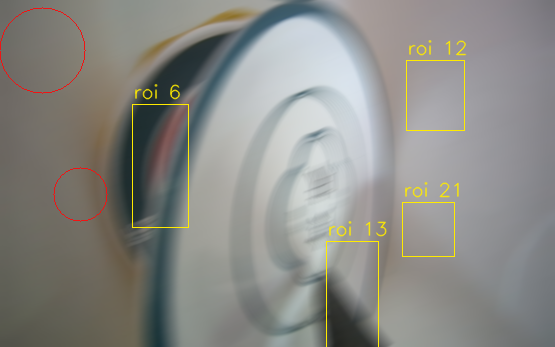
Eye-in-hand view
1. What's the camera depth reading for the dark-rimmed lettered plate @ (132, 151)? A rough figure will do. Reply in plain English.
Roughly 5 inches.
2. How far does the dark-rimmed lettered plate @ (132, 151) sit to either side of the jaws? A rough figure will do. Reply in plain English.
Around 3 inches to the left.
